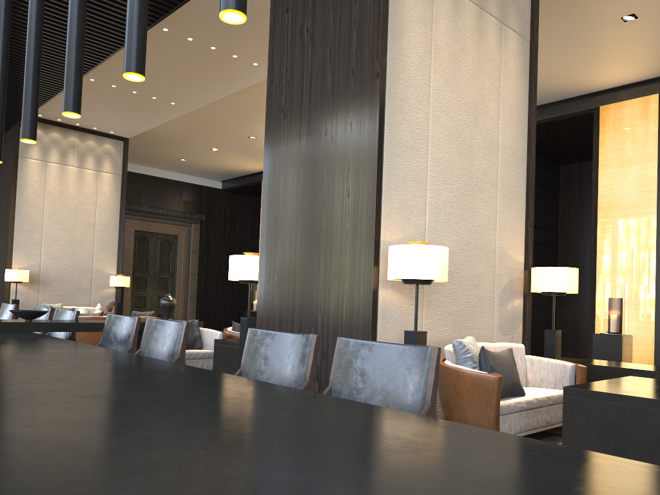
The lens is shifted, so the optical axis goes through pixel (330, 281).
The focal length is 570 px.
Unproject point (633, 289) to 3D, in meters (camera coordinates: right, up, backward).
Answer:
(4.47, -0.12, -8.39)

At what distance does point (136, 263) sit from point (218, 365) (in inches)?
400

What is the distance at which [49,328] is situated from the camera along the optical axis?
3.54 metres

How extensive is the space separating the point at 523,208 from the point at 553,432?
194 centimetres

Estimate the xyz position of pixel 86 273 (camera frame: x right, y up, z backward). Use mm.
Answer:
(-4780, 151, -11210)

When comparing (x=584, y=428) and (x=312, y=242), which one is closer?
(x=584, y=428)

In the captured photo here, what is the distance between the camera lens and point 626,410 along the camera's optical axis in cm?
304

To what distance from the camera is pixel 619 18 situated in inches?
262

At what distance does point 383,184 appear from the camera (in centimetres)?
382

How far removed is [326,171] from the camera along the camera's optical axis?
4.09 m

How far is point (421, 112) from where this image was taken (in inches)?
161

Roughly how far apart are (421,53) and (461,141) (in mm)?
740

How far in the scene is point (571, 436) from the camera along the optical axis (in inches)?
128

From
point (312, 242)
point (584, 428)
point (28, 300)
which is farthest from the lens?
point (28, 300)

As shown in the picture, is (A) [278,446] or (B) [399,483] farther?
(A) [278,446]

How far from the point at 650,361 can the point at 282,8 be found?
22.9 ft

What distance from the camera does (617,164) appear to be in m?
8.66

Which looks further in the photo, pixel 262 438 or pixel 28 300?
pixel 28 300

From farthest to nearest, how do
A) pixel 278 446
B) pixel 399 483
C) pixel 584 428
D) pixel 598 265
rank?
pixel 598 265 → pixel 584 428 → pixel 278 446 → pixel 399 483

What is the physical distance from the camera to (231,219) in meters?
17.1

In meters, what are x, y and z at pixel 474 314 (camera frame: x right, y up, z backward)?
(1.15, -0.26, -4.55)

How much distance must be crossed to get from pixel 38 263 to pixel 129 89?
389cm

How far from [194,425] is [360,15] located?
3.55 meters
